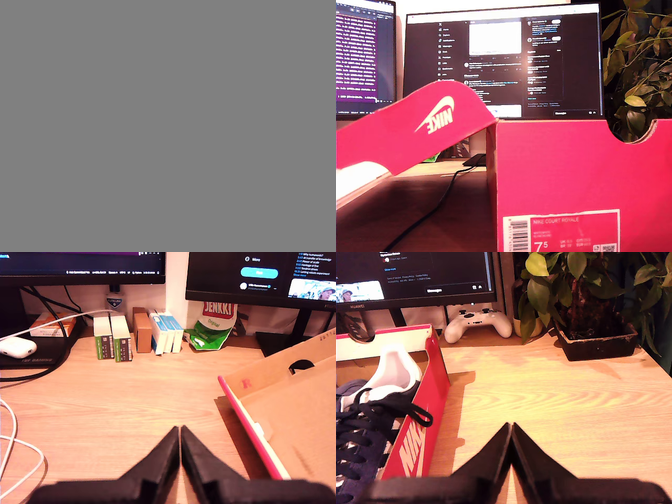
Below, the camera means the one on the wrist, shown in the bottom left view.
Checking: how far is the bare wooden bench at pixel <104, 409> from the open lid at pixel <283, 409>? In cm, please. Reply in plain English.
roughly 24.4 cm

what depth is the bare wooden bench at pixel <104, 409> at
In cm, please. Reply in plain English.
Somewhere near 33.7 cm.

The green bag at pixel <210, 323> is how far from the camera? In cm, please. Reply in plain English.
Maybe 54.9 cm.

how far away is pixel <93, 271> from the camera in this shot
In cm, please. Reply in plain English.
About 41.6 cm.

